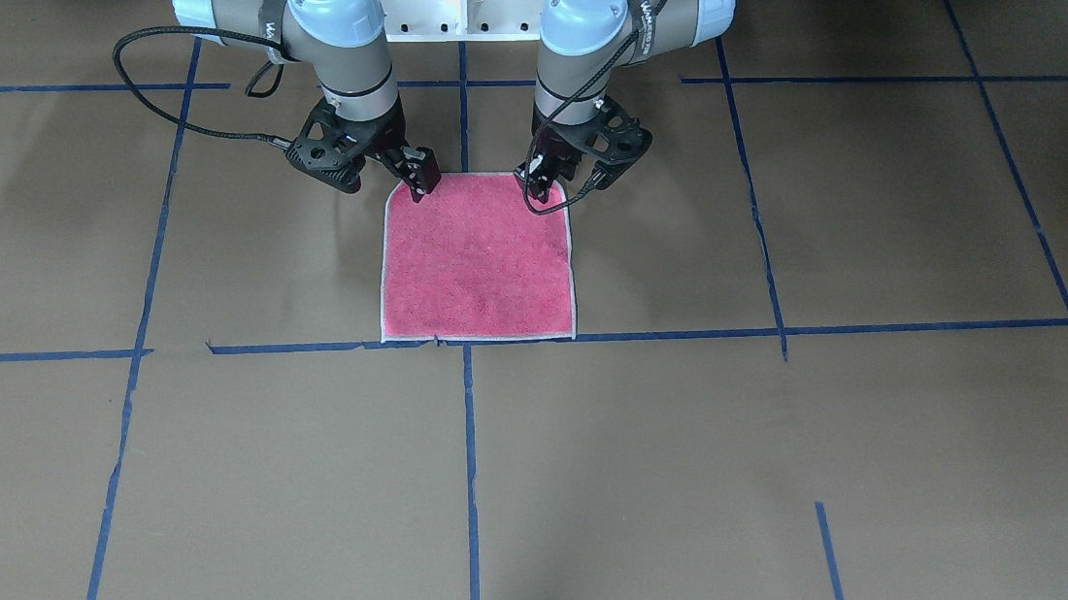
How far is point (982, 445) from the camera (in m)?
0.81
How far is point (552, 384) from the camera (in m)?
0.82
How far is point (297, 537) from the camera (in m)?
0.73
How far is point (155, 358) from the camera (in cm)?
81.0
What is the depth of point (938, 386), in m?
0.84
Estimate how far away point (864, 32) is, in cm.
106.9
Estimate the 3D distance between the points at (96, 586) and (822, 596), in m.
0.77
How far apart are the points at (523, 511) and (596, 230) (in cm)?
37.1
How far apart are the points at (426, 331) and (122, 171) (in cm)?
48.0
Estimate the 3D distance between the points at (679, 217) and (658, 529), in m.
0.40
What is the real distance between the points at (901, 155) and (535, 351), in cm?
61.1
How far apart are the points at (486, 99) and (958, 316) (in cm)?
69.9
